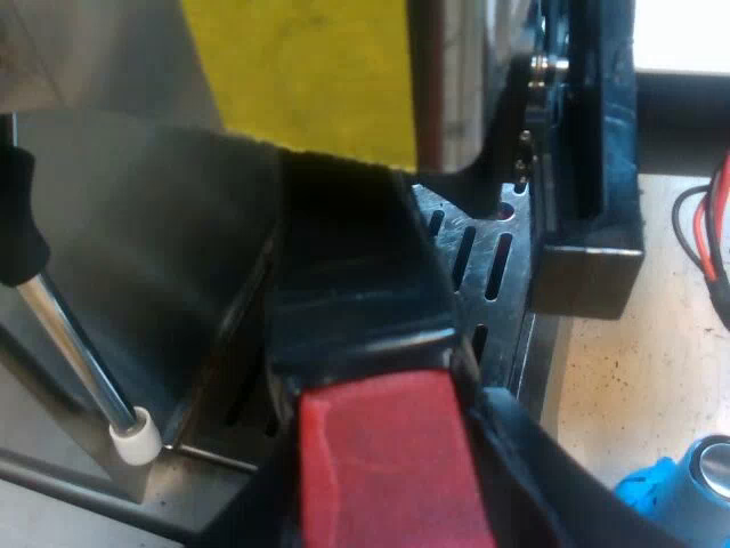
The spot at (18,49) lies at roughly 8.7 centimeters from the camera.
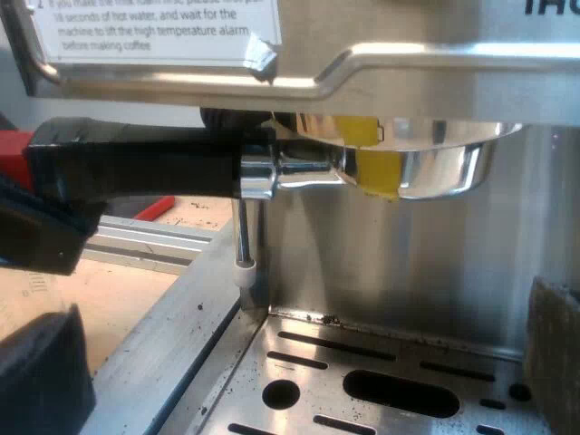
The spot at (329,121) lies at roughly 15.6 centimeters from the camera.
